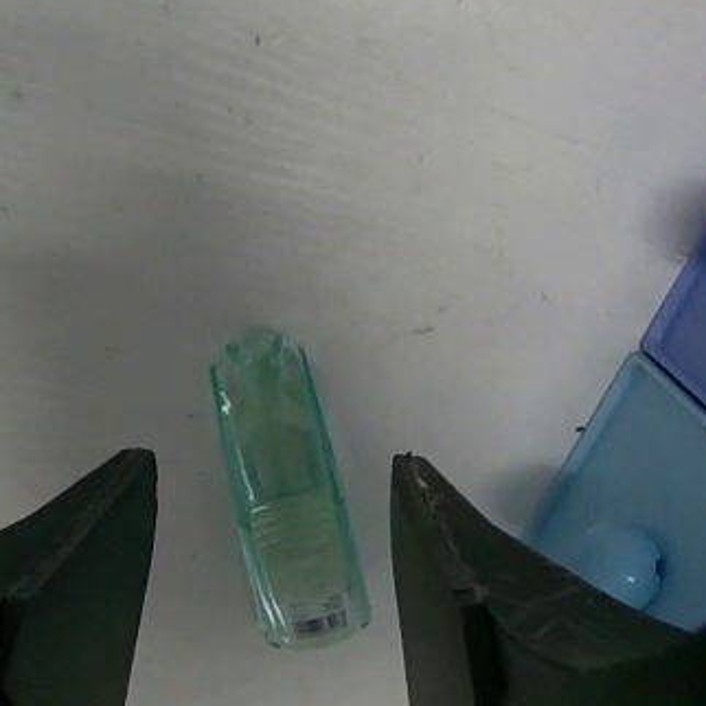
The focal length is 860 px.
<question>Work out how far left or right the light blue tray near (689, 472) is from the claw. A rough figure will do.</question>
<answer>8 centimeters to the right to line up with the light blue tray near (689, 472).</answer>
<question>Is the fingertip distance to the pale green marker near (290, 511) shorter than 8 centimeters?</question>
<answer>yes</answer>
